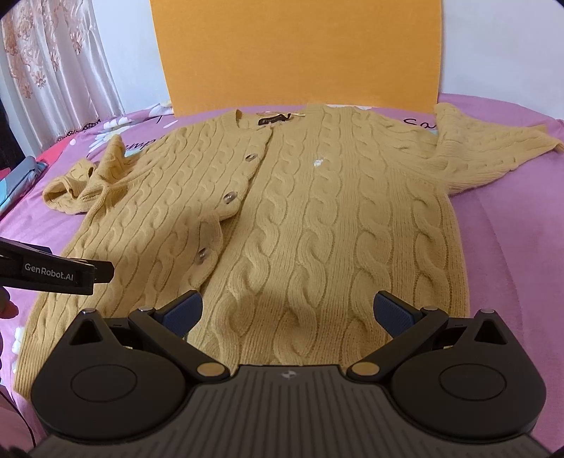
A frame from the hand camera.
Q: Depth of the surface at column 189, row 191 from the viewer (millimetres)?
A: 322 millimetres
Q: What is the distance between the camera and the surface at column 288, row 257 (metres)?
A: 0.229 metres
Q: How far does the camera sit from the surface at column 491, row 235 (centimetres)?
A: 22.4 centimetres
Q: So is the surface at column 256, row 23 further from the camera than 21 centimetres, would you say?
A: yep
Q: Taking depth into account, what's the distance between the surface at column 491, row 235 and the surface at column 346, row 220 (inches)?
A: 6.6 inches
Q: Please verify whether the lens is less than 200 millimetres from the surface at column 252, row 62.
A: nope
